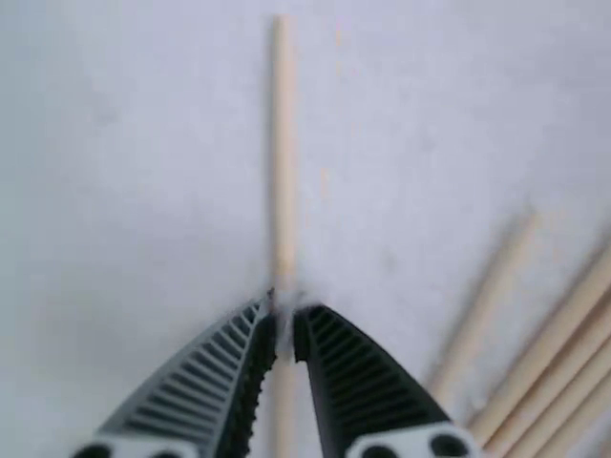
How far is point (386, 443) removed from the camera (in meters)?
0.079

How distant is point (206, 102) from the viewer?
0.405 feet

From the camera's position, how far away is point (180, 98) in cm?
12.3

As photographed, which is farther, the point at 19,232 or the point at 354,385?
the point at 19,232

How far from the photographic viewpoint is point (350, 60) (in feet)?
0.394

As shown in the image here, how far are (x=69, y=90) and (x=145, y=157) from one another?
0.089 ft

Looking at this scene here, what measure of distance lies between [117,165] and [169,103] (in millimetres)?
25

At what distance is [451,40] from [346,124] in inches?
1.40

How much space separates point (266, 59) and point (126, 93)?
0.041m

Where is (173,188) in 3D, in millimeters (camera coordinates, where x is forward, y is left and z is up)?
(132, 38, 11)

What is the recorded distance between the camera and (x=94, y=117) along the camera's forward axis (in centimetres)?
12.5

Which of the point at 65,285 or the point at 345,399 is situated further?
the point at 65,285

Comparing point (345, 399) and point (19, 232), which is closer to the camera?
point (345, 399)

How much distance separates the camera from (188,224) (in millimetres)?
136

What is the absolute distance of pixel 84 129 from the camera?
0.413 feet

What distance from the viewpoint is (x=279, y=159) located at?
0.424 ft

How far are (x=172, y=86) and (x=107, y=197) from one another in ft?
0.130

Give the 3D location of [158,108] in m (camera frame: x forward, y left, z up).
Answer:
(0.124, 0.040, 0.033)

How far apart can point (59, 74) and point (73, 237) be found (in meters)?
0.049

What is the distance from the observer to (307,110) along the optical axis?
0.409 ft

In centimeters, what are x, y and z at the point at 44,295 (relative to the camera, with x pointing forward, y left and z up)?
(14.5, 8.5, -2.4)
